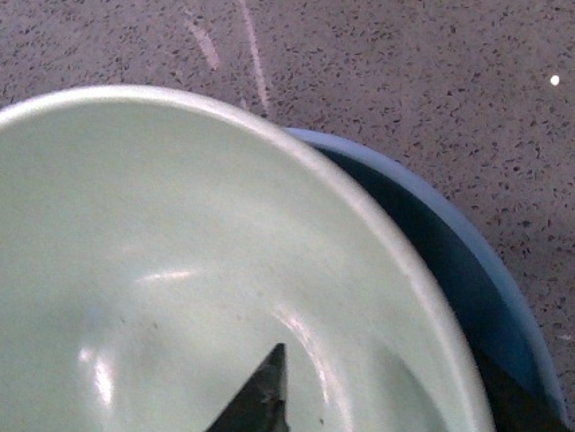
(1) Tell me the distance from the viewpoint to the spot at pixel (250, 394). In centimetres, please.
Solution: 8.2cm
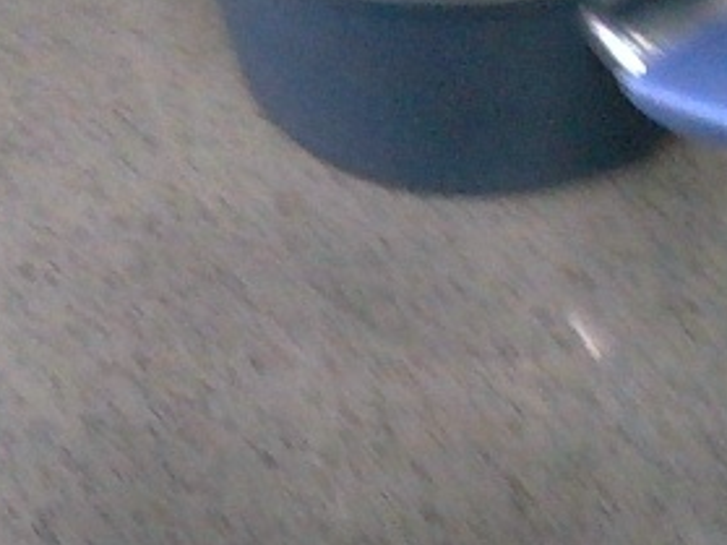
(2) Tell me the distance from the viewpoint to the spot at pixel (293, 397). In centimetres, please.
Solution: 26.8cm
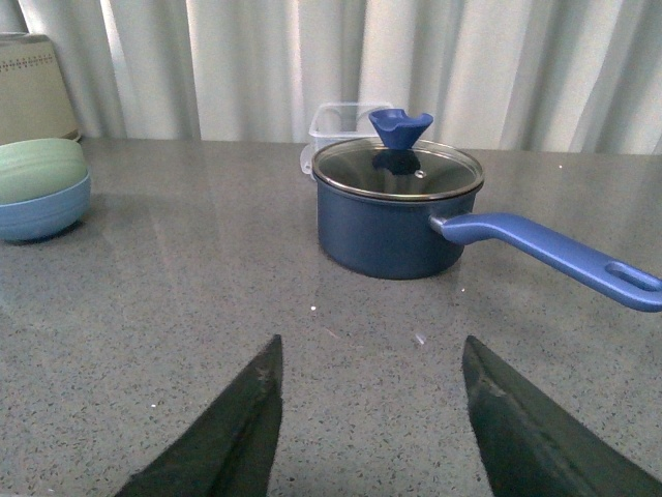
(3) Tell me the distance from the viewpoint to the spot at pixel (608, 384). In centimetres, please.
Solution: 28.5cm
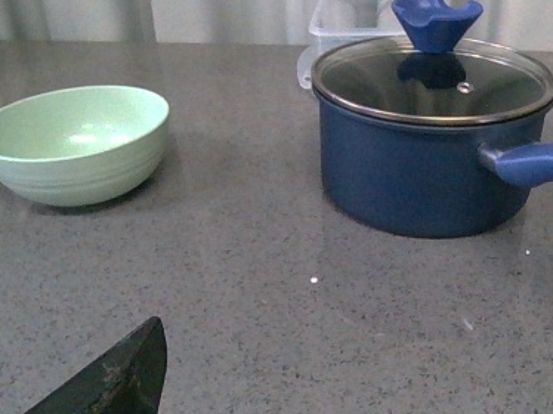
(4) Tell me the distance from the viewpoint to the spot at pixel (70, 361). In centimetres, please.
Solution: 31.4cm
